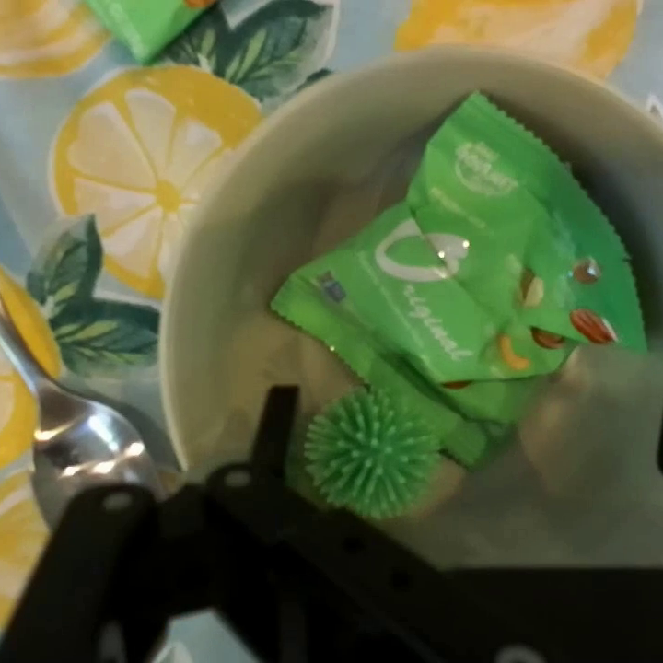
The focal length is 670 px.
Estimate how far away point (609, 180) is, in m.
0.184
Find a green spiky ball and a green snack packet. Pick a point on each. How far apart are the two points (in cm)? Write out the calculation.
Green spiky ball: pixel (370, 449), depth ≈ 20.4 cm
Green snack packet: pixel (133, 29), depth ≈ 20.3 cm
Offset in the image plane ≈ 14.6 cm
Depth offset = 20.4 - 20.3 = 0.1 cm
Distance = √(offset in the image plane² + depth offset²) = √(14.6² + 0.1²) = 14.6 cm
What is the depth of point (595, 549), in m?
0.183
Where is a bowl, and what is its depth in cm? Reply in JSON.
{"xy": [571, 503], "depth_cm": 20.2}
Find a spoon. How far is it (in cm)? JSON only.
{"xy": [87, 443], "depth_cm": 20.6}
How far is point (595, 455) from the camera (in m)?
0.207
